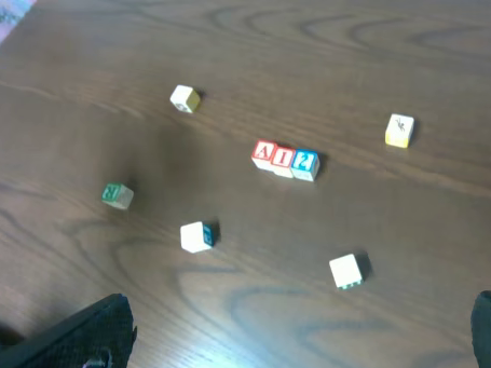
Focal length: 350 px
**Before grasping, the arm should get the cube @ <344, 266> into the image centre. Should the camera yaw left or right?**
right

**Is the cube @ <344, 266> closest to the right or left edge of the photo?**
right

